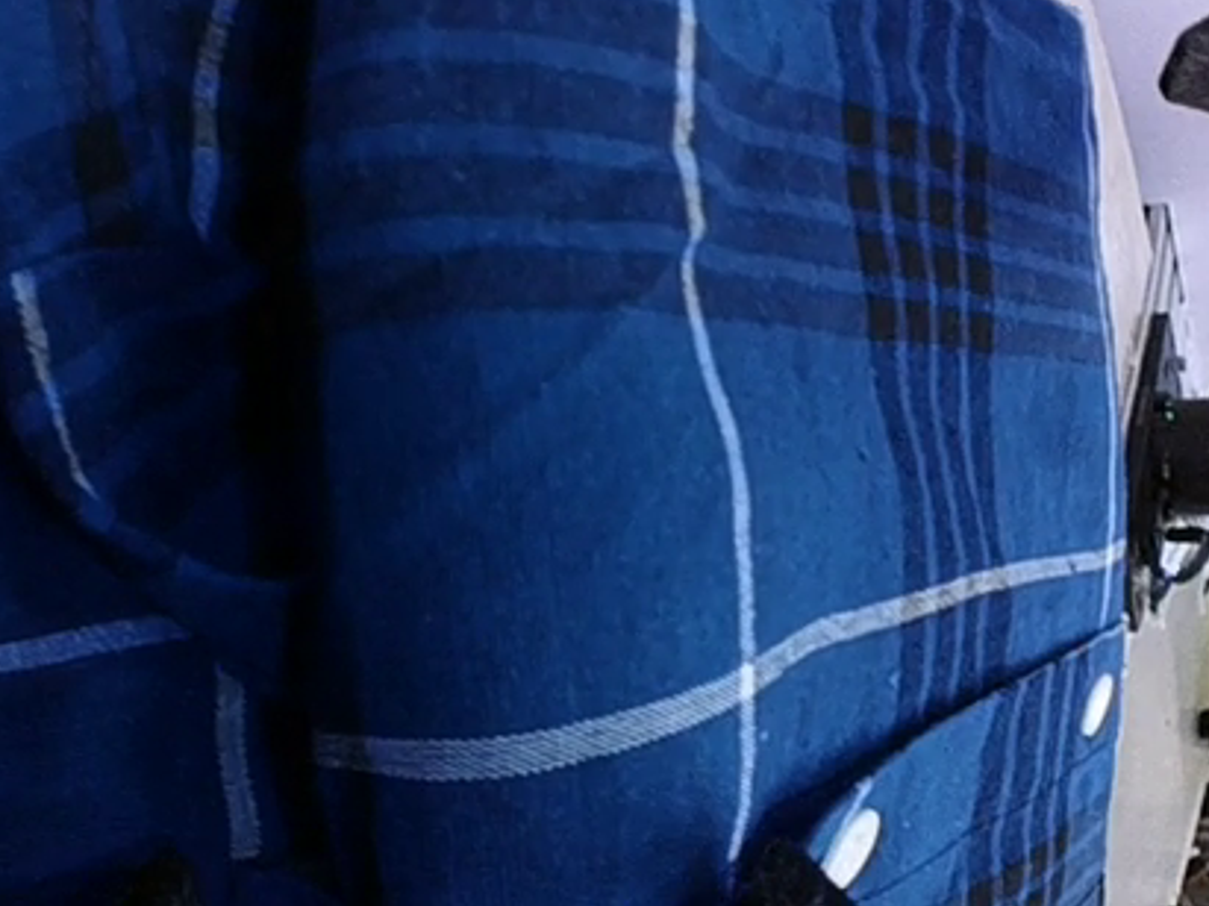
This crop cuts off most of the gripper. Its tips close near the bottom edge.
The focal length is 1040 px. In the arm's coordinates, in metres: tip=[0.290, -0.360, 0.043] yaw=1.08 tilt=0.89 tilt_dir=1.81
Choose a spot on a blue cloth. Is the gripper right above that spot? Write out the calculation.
Blue cloth: pixel (372, 354)
Spot straight below the gripper: (474, 898)
Offset right in the image ≈ -0.014 m
Offset up in the image ≈ 0.052 m
Image right, in the arm's axes = (cos(yaw), sin(yaw)) = (cos(1.08), sin(1.08)) = (0.471, 0.882)
Image up, in the arm's axes = (-sin(yaw), cos(yaw)) = (-0.882, 0.471)
Move = offset right × image right + offset up × image up = -0.014 × (0.471, 0.882) + 0.052 × (-0.882, 0.471) = (-0.052, 0.012) m
Target = tip + move = (0.290, -0.360) + (-0.052, 0.012) = (0.238, -0.348) m
Distance to move = √((-0.052)² + 0.012²) = 0.053 m
Lined up (within 0.02 m)? 0.053 ≥ 0.02, so no
